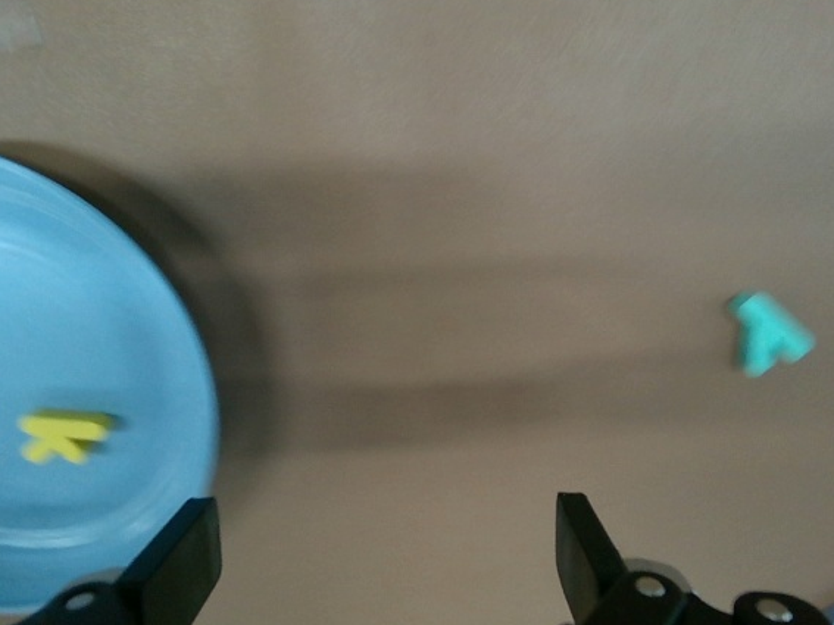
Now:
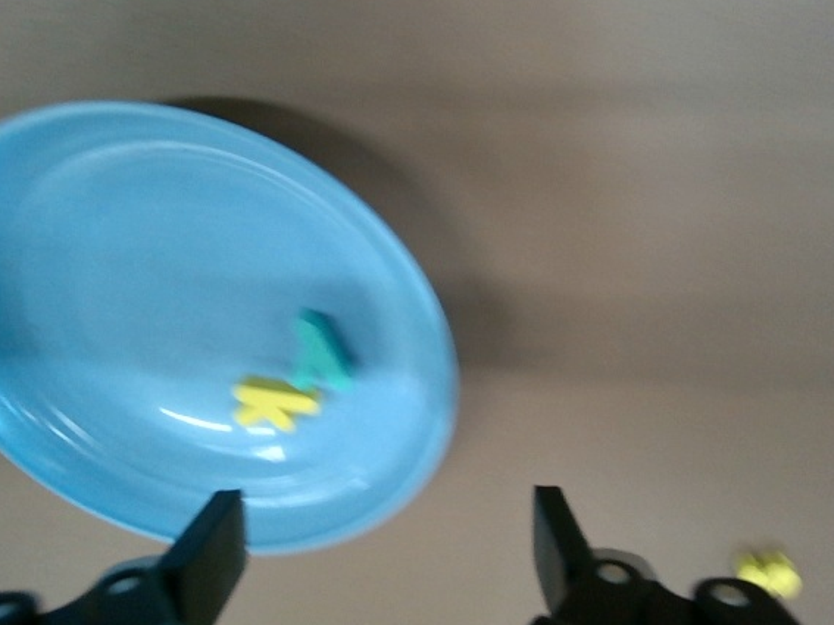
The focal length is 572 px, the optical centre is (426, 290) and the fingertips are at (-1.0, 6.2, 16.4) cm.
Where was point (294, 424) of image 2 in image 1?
[85, 455]
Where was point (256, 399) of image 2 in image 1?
[43, 429]
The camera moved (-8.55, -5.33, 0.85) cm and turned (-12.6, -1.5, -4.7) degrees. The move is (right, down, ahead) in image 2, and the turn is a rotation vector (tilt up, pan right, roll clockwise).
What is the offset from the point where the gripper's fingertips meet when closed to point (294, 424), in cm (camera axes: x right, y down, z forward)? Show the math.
In image 1: (85, 455)
Lens distortion: small
Corrected for the turn = (85, 455) rotated by (12.6, 1.5, 4.7) degrees = (109, 297)
Parallax in x = 109 - 294 = -185 px
Pixels from centre = 109 - 426 = -317 px
Depth = (focal length * move right - pixels from centre * move ahead) / parallax = (572 * (-8.55) - (-317) * 0.85) / (-185) = (-4890.6 - (-269.45)) / (-185) = -4621.15 / (-185) = 25.0 cm
Right of the camera = (x - centre x) * depth / focal length = (294 - 426) * 25.0 / 572 = -5.8 cm
Down from the camera = (y - centre y) * depth / focal length = (424 - 290) * 25.0 / 572 = 5.9 cm
Offset = (right, down, depth) - fingertips = (-5.8, 5.9, 25.0) - (-1.0, 6.2, 16.4) = (-4.8, -0.3, 8.6) cm
Between the fingers? no
